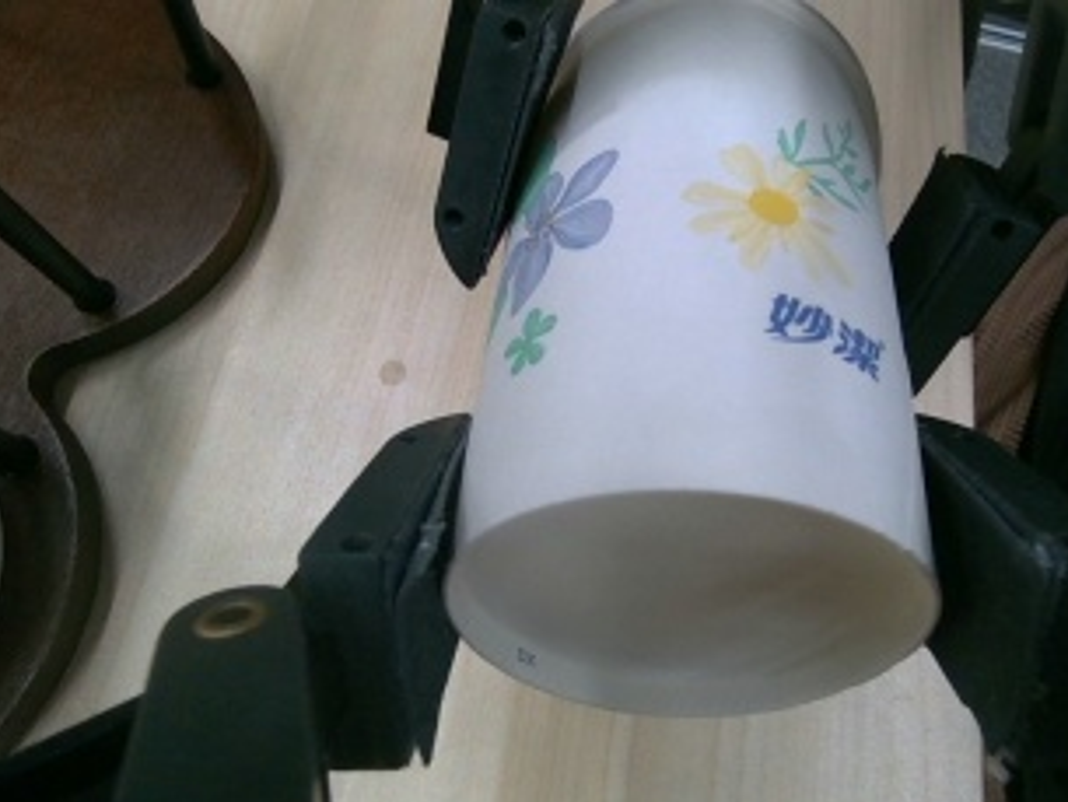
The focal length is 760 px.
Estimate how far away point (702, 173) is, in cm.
7.8
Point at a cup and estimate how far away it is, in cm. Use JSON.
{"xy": [688, 576], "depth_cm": 7.1}
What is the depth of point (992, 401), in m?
0.285
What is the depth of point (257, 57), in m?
0.206
